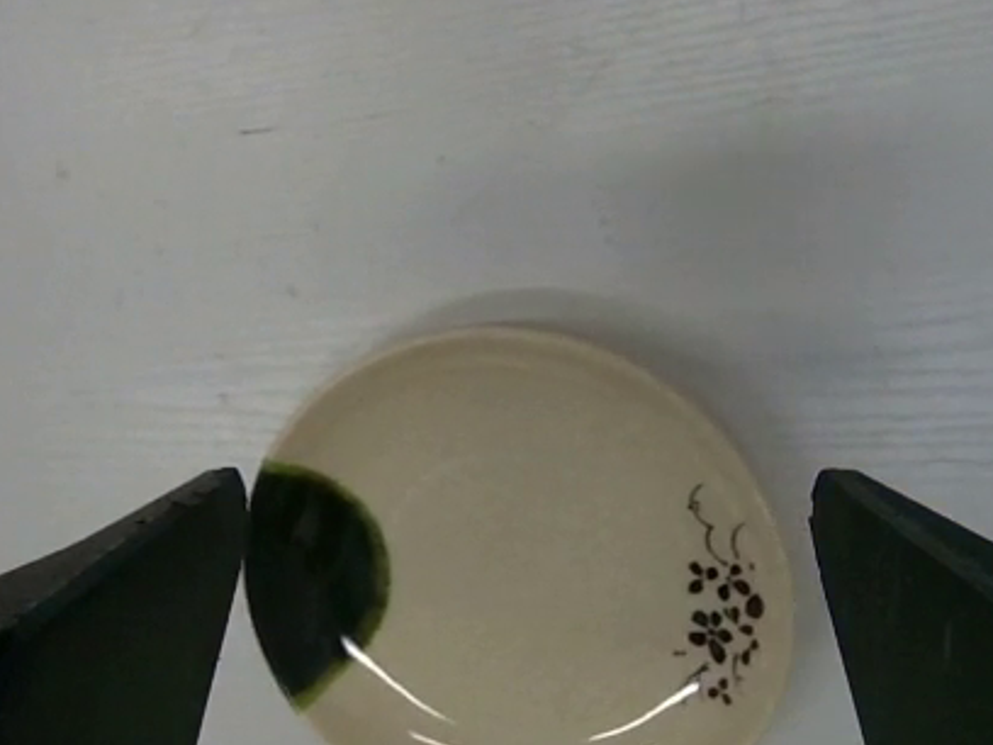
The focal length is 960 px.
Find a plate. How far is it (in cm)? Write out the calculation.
Position in the image: (519, 595)
Endpoints: (288, 427), (756, 739)
Size in the image = sqrt((756 - 288)^2 + (739 - 427)^2) = 562 px
Physical size ≈ 15.3 cm
Distance from the camera = focal length * physical size / size in the image = 960 * 15.3 / 562 = 26.1 cm
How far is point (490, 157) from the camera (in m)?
0.242
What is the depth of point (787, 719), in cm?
26.0
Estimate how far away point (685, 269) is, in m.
0.239
